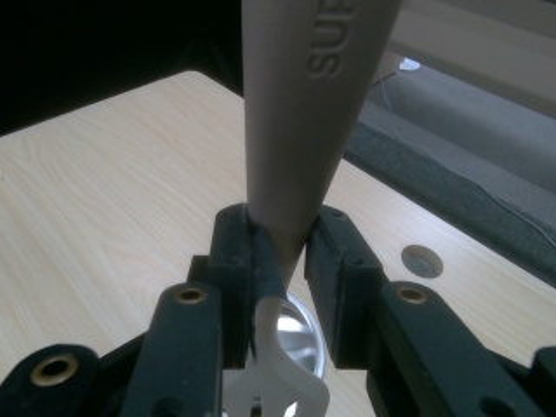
Camera distance of the spot at pixel x=160, y=367? (Unit: inches)
=> 2.0
Which is nearer to the camera, would you say: the spot at pixel x=515, y=127 or the spot at pixel x=376, y=303?
=> spot at pixel x=376, y=303
Let me know the depth of the spot at pixel x=492, y=113. (Unit: inches)
=> 81.5
Q: distance between the spot at pixel x=65, y=179 and the spot at pixel x=492, y=113? (Unit: inches)
=> 85.2
depth of the spot at pixel x=530, y=209
(Unit: inches)
=> 63.2
So how far away from us is the spot at pixel x=65, y=179 in this picture? (Unit: inches)
=> 19.0
